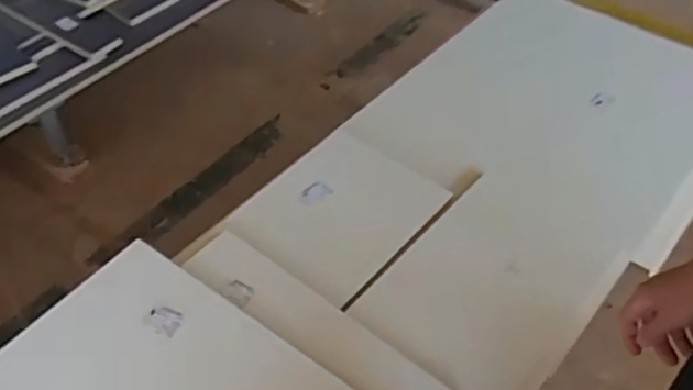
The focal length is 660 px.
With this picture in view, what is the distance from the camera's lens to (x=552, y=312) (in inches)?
38.02

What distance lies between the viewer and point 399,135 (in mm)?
1191

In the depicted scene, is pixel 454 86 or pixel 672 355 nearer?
pixel 672 355

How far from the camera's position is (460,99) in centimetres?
126.4

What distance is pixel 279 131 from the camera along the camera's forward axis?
210.7 centimetres

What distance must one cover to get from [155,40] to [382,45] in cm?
79.7

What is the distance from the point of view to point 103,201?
6.296 feet

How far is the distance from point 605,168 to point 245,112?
1.275 metres

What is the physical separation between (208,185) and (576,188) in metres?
1.126

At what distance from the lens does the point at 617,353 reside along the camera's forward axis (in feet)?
5.019

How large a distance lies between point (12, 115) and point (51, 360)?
108.2cm

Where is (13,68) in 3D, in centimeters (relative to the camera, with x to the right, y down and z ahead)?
(-86.1, -32.7, 172.7)

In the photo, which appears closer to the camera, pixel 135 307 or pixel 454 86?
pixel 135 307

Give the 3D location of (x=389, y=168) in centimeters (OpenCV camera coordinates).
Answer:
(7.5, -4.5, 114.5)

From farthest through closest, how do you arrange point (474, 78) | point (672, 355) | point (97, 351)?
1. point (474, 78)
2. point (97, 351)
3. point (672, 355)

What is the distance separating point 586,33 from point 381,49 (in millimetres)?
1086

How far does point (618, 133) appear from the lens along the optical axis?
123.7 centimetres

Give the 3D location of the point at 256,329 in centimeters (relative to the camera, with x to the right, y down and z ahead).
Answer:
(-12.2, 18.2, 90.0)

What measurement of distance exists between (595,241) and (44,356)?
0.826 metres

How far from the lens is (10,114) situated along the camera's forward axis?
66.68 inches

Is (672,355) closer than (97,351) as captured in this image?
Yes

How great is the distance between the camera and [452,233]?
1.060m

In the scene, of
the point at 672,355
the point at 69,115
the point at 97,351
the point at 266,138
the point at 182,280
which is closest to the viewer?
the point at 672,355
